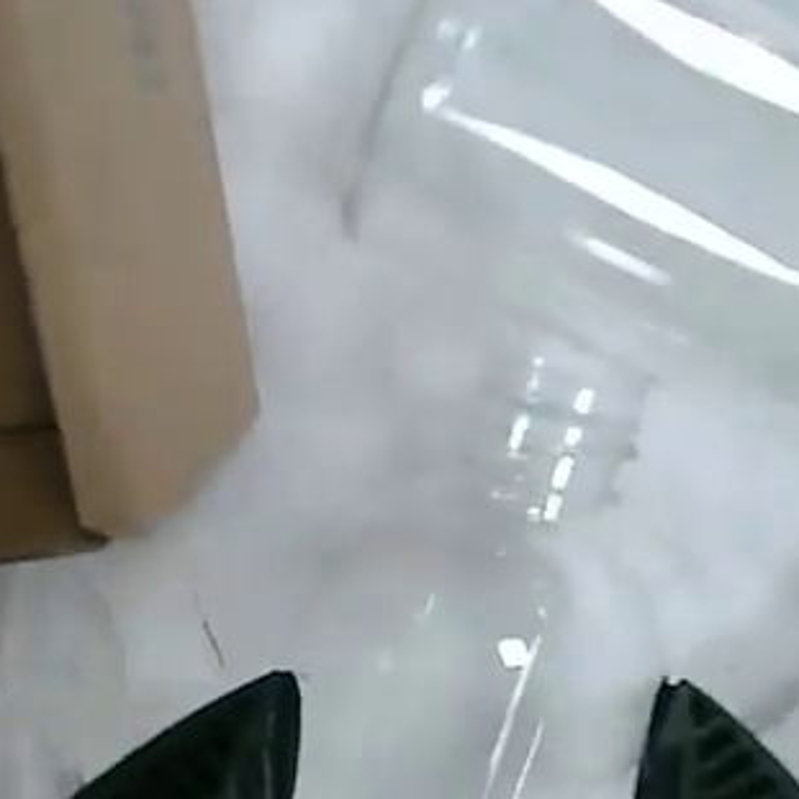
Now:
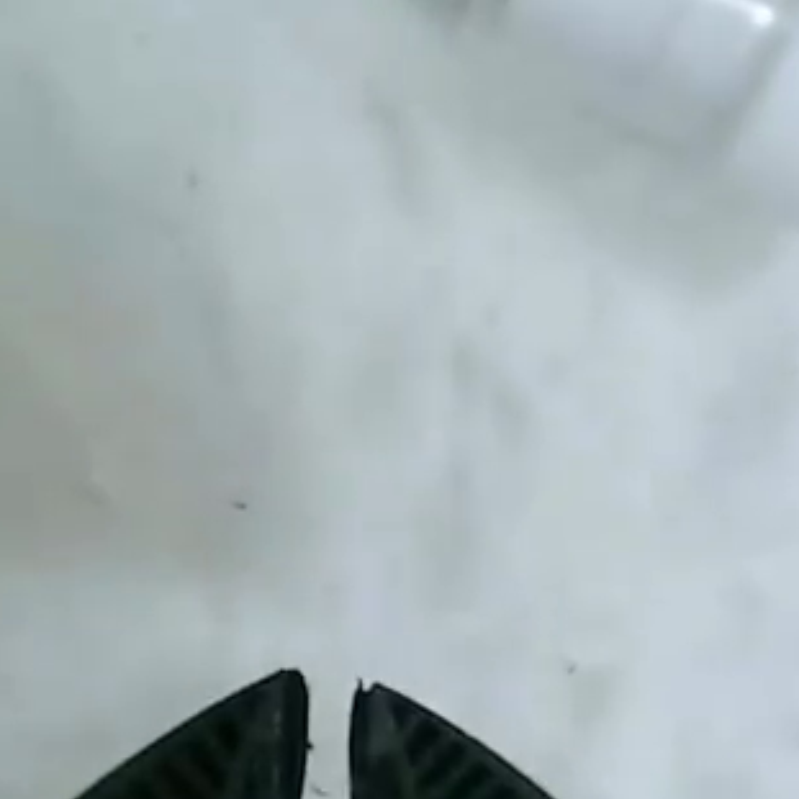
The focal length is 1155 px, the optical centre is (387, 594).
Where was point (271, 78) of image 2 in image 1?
[795, 651]
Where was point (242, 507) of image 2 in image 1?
out of view
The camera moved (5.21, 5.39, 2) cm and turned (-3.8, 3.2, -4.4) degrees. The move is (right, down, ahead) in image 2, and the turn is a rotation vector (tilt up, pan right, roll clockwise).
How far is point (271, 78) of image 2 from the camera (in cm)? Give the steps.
Same point in image 1: (795, 651)
Lens distortion: small
With the camera's turn undone = (795, 651) rotated by (3.8, -3.2, 4.4) degrees = (721, 602)
Disparity in y = 602 - 78 = 524 px
Pixels from centre = 602 - 594 = 8 px
Depth = (focal length × move down - pixels from centre × move ahead) / disparity = (1155 × 5.39 - 8 × 2) / 524 = (6225.45 - 16) / 524 = 6209.45 / 524 = 11.9 cm
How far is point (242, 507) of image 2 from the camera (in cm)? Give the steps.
Same point in image 1: out of view, so can't triangulate
Depth ≈ 14.2 cm
